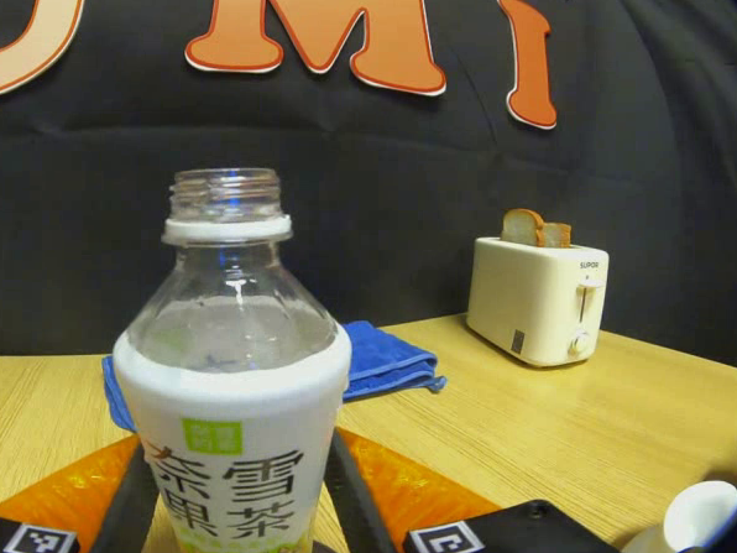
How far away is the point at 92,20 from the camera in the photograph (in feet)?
1.002

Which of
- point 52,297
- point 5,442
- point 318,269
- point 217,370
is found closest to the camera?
point 217,370

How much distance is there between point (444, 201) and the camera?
66.0 centimetres

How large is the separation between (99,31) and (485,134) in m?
0.660

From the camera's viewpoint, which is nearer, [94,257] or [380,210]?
[94,257]

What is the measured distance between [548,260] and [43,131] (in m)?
0.655

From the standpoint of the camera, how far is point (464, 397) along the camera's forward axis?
0.394 m

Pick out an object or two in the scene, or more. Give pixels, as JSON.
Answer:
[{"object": "uncapped water bottle", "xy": [235, 396]}, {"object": "teacup", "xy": [698, 515]}]

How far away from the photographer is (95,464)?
0.300 ft

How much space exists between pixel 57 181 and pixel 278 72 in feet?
1.110

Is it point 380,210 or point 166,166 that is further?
point 380,210

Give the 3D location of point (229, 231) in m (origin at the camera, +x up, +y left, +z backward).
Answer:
(0.012, 0.031, -0.084)

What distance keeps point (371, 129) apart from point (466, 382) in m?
0.415

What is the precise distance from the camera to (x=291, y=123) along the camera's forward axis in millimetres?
494

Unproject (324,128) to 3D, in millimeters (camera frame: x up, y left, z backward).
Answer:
(236, 51, -521)

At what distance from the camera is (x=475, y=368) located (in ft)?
1.582

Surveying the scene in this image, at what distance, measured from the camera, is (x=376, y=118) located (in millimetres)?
559

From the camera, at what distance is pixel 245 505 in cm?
8.9
